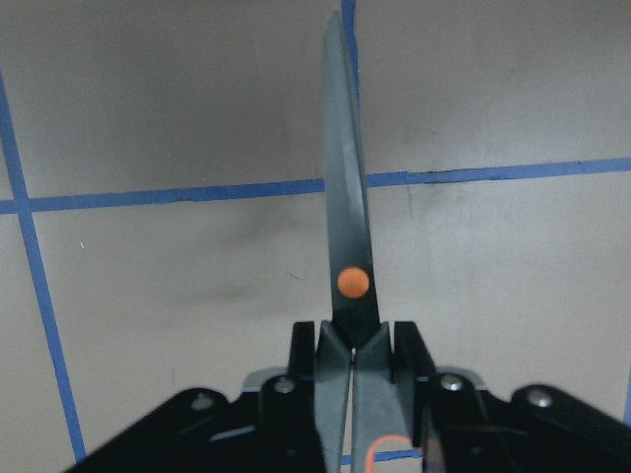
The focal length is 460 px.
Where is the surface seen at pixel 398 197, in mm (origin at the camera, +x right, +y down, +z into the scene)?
(56, -28, 344)

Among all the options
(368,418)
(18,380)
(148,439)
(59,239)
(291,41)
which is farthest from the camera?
(18,380)

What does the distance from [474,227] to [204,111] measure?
21.6cm

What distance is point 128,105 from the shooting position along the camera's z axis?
314 mm

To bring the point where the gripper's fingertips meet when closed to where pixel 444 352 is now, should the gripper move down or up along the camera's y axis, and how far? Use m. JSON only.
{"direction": "down", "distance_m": 0.057}

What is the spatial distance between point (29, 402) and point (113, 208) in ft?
0.574

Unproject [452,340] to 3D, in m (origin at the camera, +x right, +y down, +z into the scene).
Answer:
(0.104, 0.086, 0.376)

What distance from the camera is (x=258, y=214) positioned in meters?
0.339

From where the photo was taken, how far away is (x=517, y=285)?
0.368 m

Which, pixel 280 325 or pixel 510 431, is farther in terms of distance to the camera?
pixel 280 325

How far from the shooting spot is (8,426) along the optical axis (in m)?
0.365

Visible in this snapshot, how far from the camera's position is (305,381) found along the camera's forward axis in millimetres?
117

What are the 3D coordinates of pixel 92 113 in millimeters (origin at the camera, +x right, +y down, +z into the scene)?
(-158, -83, 314)

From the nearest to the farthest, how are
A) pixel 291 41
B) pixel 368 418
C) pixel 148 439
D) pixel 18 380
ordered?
pixel 148 439, pixel 368 418, pixel 291 41, pixel 18 380

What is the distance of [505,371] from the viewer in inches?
15.22

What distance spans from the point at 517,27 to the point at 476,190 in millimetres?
116

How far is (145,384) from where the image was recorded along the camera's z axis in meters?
0.365

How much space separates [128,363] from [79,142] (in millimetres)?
170

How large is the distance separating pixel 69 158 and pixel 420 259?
0.264m

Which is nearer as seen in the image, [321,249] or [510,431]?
[510,431]

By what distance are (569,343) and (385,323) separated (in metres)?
0.304

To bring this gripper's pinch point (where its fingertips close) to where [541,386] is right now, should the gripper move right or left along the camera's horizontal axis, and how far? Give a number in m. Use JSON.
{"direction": "right", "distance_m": 0.040}

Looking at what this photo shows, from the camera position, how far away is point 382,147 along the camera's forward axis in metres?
0.334

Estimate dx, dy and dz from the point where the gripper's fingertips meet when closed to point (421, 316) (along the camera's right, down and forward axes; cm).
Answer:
(6.7, 2.7, 20.9)

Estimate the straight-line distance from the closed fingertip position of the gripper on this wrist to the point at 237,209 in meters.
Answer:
0.201

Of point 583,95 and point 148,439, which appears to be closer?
point 148,439

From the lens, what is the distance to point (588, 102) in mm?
337
